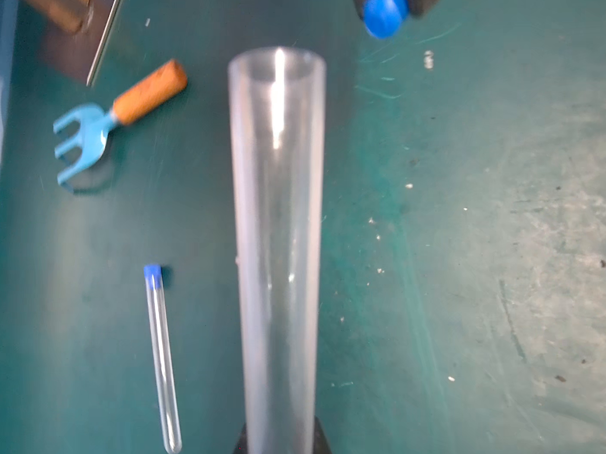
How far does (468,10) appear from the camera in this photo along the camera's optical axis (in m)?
0.21

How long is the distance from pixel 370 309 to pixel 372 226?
5.3cm

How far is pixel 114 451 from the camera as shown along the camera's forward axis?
0.832 ft

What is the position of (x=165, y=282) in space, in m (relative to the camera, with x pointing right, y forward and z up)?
(-0.131, 0.261, -0.050)

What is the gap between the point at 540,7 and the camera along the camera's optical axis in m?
0.20

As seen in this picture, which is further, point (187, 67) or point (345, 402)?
point (187, 67)

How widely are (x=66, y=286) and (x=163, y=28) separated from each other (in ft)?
0.94

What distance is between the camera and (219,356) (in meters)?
0.23

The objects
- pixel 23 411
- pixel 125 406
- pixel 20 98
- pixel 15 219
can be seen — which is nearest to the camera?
pixel 125 406

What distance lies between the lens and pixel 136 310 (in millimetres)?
268

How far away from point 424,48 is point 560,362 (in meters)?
0.20

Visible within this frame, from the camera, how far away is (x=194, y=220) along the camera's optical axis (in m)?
0.26

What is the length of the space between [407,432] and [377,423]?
0.02 metres

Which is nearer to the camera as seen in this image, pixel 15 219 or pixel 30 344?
pixel 30 344

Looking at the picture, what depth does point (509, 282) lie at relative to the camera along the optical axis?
17.6 cm

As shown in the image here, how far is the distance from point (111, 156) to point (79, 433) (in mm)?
284

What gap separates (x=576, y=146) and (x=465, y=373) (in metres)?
0.13

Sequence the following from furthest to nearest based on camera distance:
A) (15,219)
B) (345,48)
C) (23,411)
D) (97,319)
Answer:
(15,219), (23,411), (97,319), (345,48)

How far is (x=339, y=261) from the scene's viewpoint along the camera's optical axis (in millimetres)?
210

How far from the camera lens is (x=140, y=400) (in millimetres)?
251

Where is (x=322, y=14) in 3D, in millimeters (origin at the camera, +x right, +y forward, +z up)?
(13, 246, 153)

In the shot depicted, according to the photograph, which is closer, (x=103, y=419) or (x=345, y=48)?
(x=345, y=48)

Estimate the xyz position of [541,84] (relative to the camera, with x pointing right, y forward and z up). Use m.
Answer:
(0.135, 0.189, 0.075)
